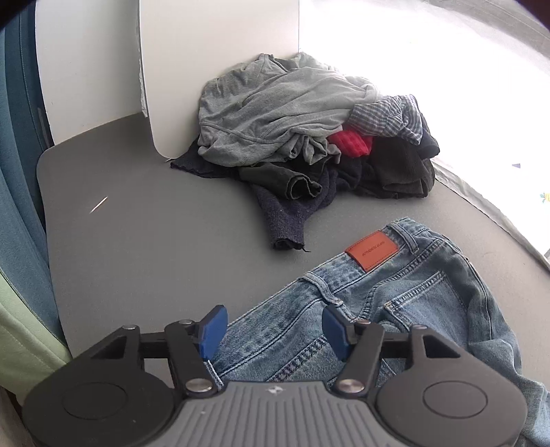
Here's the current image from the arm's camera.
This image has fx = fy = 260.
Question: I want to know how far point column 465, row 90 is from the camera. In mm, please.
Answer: About 361 mm.

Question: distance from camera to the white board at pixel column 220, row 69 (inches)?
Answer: Roughly 16.3 in from the viewpoint.

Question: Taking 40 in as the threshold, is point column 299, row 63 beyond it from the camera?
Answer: No.

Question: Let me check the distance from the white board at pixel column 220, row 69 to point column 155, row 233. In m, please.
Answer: About 0.356 m, straight-line.

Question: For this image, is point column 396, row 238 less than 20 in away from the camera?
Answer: Yes.

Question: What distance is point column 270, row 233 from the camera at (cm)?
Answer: 33.7 cm, roughly.

